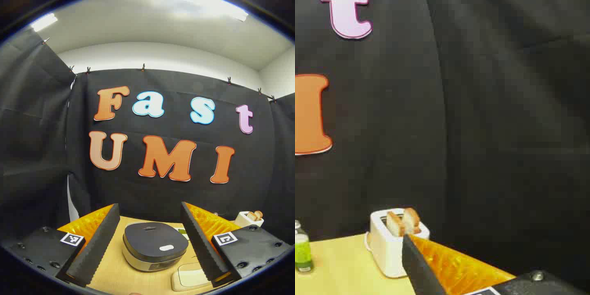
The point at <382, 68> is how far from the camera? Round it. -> 86 centimetres.
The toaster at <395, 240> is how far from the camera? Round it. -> 57 centimetres.
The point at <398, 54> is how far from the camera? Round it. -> 89 centimetres.
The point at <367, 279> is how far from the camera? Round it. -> 58 centimetres.
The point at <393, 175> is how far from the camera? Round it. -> 94 centimetres.
